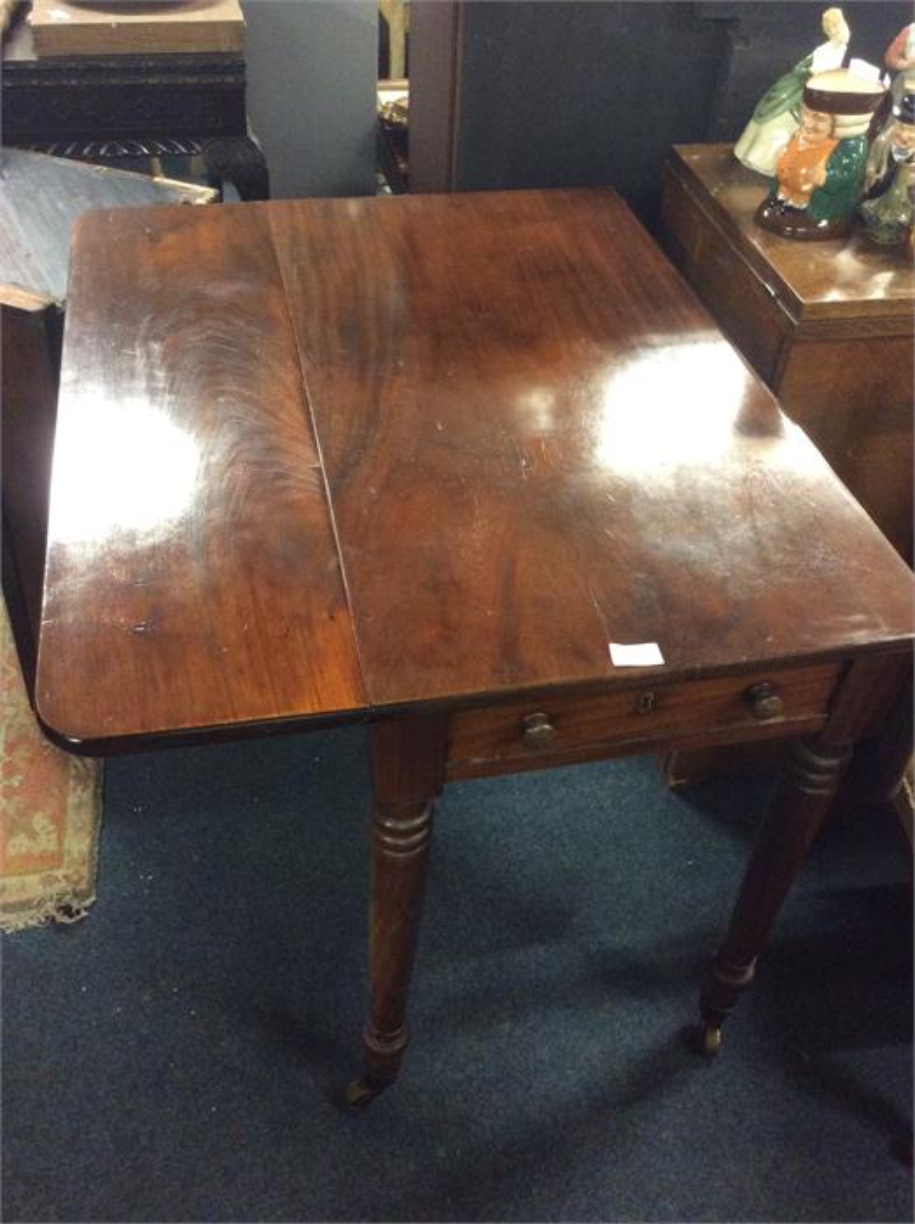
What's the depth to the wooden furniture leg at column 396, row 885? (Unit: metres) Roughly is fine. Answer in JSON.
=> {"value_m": 1.9}
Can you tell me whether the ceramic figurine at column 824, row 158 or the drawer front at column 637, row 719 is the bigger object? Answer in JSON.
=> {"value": "drawer front"}
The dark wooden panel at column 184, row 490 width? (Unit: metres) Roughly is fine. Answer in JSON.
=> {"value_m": 0.3}
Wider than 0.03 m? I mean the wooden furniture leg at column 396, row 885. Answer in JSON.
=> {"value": true}
